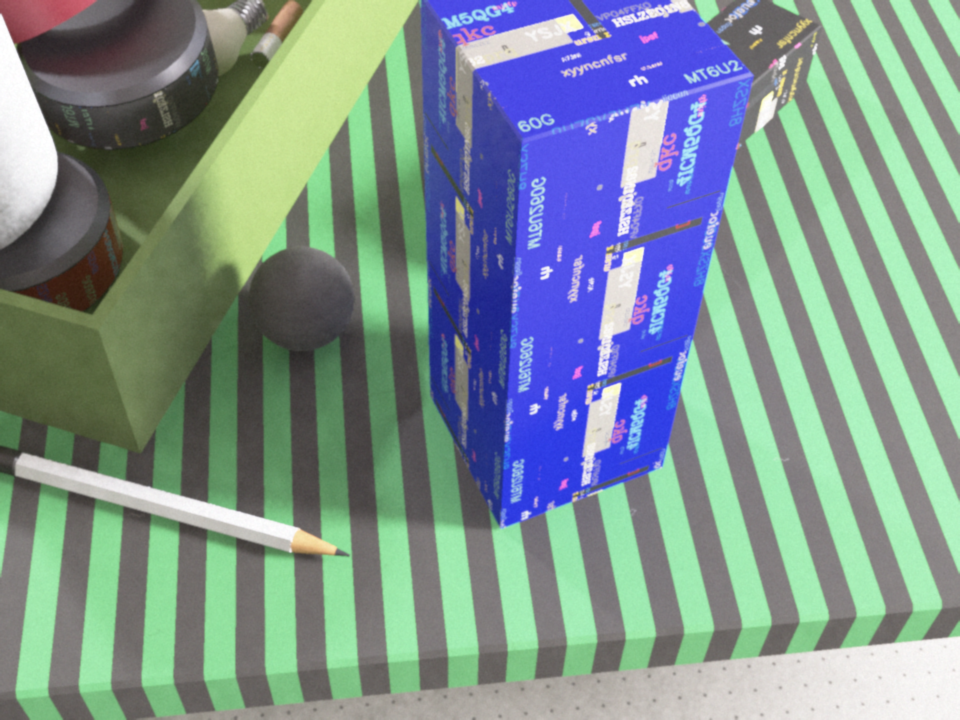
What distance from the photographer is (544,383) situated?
413mm

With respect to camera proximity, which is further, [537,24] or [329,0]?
[329,0]

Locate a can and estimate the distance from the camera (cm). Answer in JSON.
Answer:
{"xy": [122, 72], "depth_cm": 54.6}

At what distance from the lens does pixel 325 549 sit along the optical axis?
0.460m

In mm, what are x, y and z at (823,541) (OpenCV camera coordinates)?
(129, 68, 474)

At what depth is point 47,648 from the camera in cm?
44.2

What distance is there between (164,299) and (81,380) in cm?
4.3

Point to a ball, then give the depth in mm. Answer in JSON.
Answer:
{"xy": [301, 298], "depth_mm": 495}

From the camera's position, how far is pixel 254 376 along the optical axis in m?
0.518

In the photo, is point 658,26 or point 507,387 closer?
point 658,26

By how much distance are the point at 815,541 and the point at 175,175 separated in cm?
32.8

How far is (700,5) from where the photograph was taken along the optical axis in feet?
2.231

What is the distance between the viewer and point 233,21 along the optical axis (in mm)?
620

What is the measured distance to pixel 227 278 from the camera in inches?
20.88

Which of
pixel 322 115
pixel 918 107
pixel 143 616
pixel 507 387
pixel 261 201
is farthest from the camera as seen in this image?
pixel 918 107

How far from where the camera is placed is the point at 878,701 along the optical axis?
1.077 metres

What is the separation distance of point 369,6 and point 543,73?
29.2cm

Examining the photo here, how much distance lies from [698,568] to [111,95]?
31.3 centimetres

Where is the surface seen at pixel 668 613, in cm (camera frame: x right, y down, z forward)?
(6.8, 9.1, 45.4)
